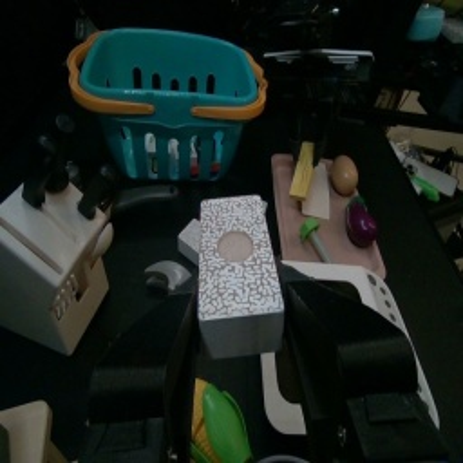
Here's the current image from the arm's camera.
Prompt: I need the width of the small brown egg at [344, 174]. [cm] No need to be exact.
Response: Roughly 4 centimeters.

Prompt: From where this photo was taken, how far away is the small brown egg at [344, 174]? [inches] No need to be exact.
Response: Roughly 19 inches.

